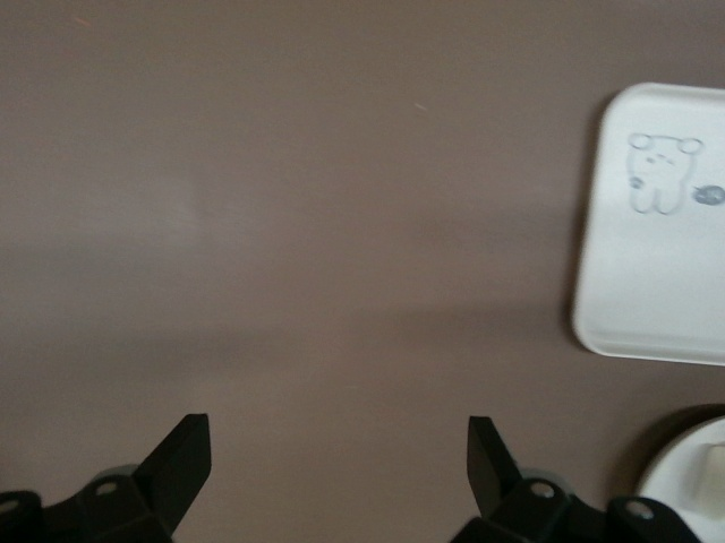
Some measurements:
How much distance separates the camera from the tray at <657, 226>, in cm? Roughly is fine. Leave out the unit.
35
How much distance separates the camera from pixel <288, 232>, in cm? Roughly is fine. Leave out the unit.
36
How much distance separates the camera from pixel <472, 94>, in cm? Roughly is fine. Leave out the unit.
35
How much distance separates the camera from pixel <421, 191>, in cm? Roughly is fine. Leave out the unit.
36
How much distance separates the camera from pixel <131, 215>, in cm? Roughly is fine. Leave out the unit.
36
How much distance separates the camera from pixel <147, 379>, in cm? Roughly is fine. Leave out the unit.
38
